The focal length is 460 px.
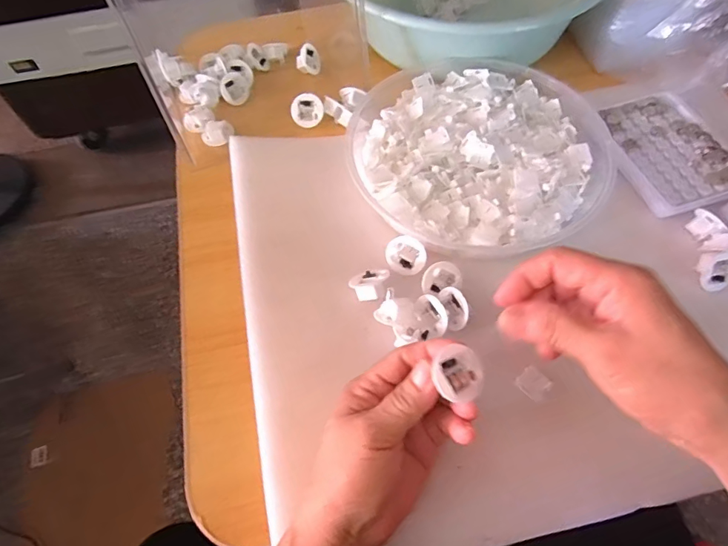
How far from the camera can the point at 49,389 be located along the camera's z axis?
1.160 m

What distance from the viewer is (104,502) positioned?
2.800ft

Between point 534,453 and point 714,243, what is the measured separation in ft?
0.733

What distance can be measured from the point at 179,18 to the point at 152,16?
5.7 cm

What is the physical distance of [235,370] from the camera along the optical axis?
367mm

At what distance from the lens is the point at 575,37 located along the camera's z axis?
536 mm

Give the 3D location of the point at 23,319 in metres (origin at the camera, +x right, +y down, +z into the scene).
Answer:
(-0.898, 0.122, 1.219)

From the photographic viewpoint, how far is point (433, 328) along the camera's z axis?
34.8 cm

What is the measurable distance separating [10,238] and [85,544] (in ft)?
3.134

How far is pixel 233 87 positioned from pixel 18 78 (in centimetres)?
99.6

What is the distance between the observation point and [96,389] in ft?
3.349

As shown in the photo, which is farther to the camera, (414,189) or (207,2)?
(207,2)

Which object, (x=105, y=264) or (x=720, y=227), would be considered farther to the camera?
(x=105, y=264)

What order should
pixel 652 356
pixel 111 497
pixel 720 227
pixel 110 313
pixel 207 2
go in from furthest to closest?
1. pixel 110 313
2. pixel 207 2
3. pixel 111 497
4. pixel 720 227
5. pixel 652 356

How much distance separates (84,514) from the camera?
0.816 metres

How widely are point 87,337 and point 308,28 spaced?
3.310ft

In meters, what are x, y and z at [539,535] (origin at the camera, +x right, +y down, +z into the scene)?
(0.116, 0.174, 0.307)

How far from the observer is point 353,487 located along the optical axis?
0.839 ft

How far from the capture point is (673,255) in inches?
15.72

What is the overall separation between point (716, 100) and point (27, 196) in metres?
1.638

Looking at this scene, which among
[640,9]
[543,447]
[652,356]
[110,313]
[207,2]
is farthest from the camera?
[110,313]

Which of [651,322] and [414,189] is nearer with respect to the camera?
[651,322]

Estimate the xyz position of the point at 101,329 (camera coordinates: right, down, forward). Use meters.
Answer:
(-0.673, 0.143, 1.184)
